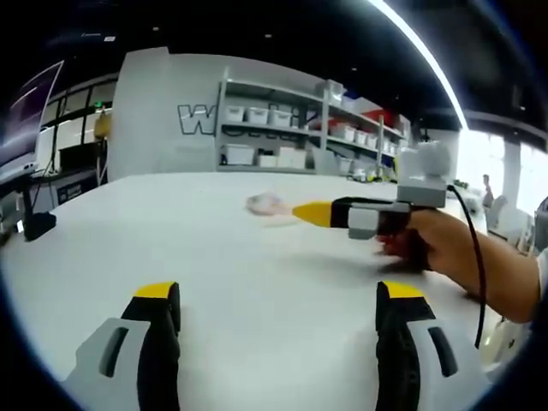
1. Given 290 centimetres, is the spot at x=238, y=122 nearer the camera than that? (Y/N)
Y
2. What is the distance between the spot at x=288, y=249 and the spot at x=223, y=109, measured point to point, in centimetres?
212.7 centimetres
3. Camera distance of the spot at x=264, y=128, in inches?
96.6 inches
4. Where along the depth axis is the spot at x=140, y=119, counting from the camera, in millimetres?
1817 millimetres
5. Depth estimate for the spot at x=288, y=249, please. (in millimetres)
225 millimetres
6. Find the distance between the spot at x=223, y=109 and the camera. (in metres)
1.869 metres
